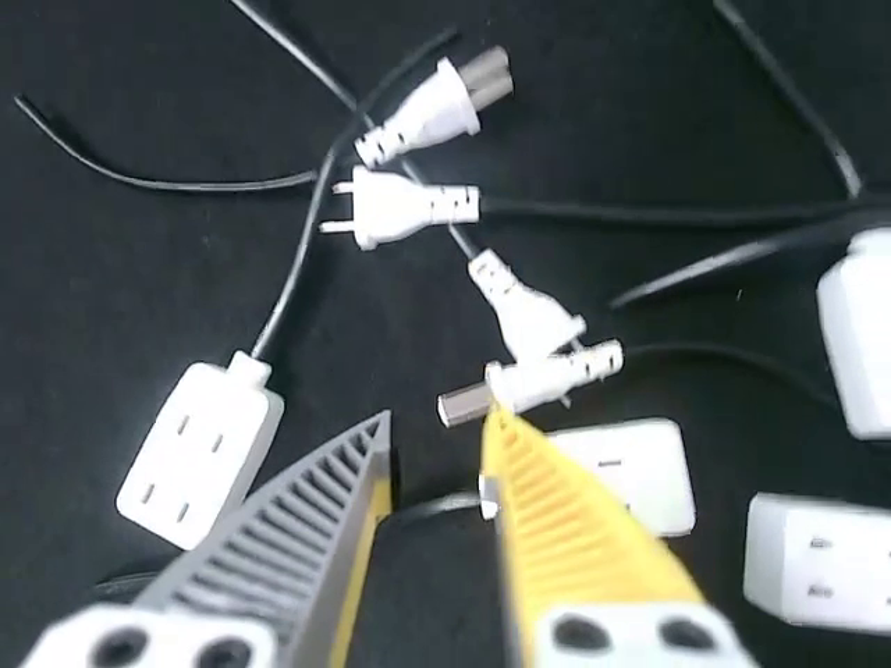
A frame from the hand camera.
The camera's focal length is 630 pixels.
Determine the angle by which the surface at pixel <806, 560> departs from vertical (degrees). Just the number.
85
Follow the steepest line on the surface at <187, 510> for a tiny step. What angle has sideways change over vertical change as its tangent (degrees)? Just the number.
88
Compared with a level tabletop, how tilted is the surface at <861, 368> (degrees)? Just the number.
50
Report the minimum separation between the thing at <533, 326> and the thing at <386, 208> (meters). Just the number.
0.010
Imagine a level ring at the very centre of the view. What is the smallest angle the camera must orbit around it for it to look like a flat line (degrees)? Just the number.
84
